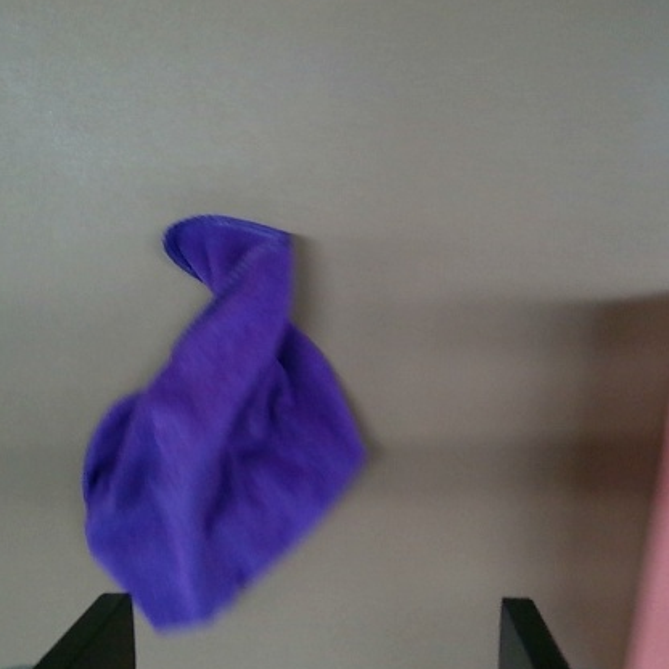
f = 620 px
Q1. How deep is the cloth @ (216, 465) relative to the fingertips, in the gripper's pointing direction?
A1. 0.171 metres

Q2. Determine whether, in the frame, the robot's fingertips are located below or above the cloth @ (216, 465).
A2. Below

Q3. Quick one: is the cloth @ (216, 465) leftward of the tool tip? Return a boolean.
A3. True

